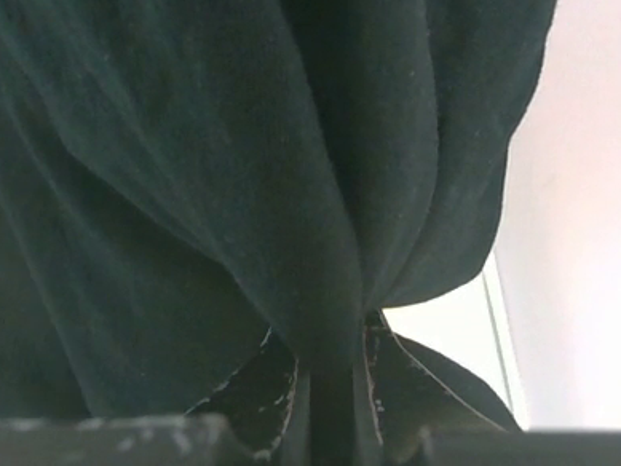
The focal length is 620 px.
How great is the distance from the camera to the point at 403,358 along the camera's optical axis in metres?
0.101

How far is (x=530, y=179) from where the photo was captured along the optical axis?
407 mm

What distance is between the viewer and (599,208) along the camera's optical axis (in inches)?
14.49

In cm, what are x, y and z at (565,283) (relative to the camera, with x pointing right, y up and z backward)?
(16.8, -3.3, -40.2)

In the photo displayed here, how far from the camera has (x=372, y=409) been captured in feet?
0.262

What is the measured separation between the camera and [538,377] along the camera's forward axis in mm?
443

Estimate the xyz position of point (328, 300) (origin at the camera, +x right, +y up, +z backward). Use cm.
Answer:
(0.3, -1.1, -10.2)

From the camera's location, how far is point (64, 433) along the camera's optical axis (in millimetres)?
34

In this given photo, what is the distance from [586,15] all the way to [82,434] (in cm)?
38.0

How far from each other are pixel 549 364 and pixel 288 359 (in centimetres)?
37.9

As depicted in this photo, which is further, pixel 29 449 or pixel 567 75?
pixel 567 75

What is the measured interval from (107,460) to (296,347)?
0.234ft

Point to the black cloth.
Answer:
[179, 101]

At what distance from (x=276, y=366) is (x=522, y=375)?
1.313ft

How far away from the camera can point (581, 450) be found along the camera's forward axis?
1.23 inches

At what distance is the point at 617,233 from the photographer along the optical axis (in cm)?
36.2
